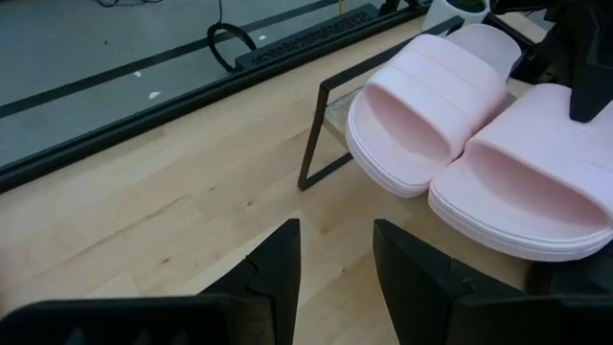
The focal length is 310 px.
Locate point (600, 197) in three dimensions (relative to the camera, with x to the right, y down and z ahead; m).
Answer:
(0.169, 0.013, 0.178)

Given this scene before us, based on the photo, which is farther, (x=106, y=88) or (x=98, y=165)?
(x=106, y=88)

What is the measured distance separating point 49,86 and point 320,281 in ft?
5.739

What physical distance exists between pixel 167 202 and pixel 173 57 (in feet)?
5.082

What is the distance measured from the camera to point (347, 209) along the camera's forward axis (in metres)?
0.402

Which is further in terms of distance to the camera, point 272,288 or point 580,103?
point 580,103

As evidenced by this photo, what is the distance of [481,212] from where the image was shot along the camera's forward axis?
0.212m

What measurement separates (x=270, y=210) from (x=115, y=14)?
6.514 ft

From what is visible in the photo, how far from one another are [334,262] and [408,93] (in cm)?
21.2

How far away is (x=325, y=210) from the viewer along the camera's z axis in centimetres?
39.7

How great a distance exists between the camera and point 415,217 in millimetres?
412

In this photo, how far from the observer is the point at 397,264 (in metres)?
0.084

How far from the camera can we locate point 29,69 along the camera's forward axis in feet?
4.884

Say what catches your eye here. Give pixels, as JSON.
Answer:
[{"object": "shelf", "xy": [337, 114]}]

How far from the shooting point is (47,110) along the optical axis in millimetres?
1388

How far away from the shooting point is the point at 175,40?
5.644ft

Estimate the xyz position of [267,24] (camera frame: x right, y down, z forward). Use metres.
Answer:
(-0.257, -0.935, 1.913)

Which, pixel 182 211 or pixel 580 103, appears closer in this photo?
pixel 580 103
